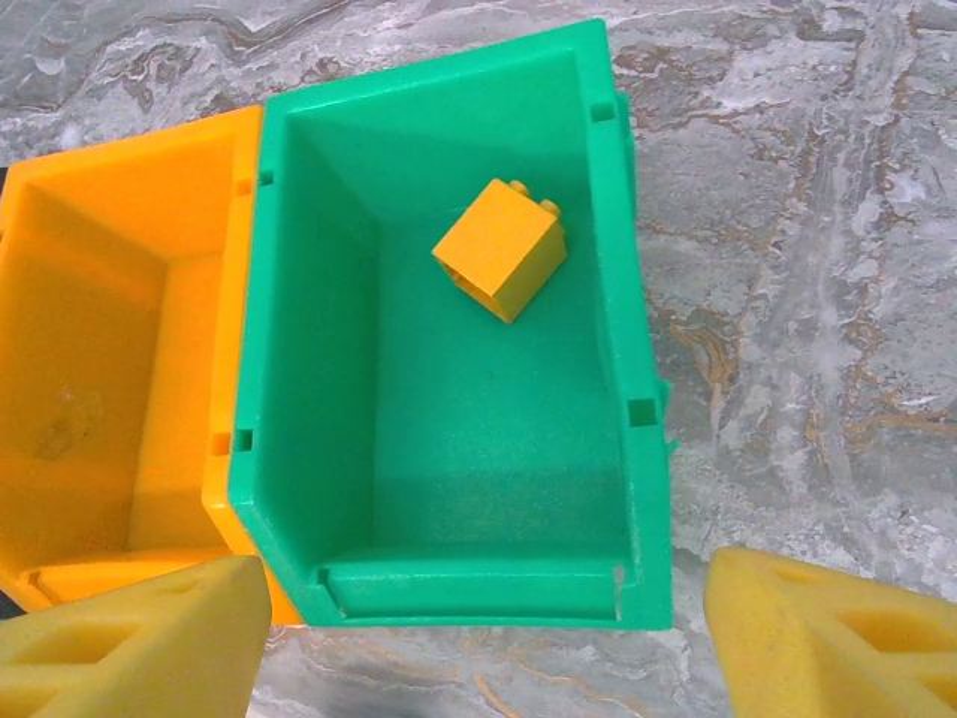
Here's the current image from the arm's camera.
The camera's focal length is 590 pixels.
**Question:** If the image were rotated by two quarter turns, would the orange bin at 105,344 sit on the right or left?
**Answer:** Right

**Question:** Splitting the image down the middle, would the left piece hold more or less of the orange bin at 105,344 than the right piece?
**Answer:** More

